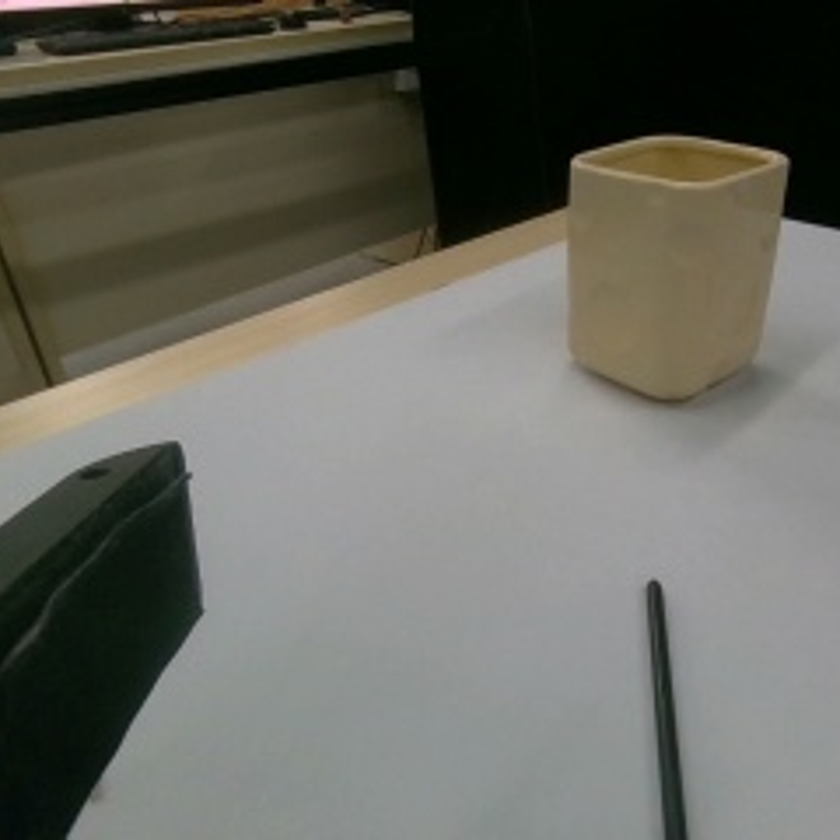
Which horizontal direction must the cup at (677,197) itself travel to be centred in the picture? left
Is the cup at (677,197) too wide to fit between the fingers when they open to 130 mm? No.
